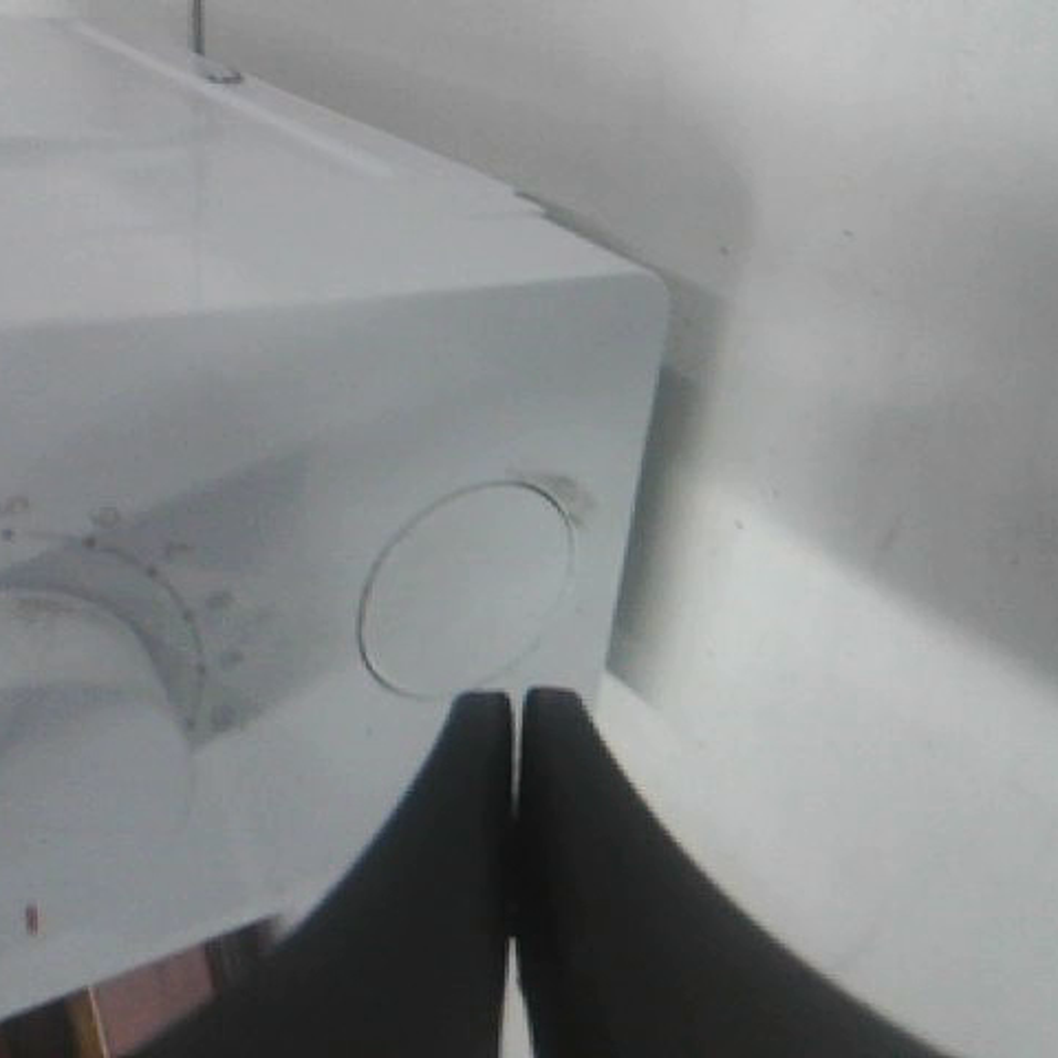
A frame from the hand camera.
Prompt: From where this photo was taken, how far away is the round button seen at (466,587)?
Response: 15.5 cm

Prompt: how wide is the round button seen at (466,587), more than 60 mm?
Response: no

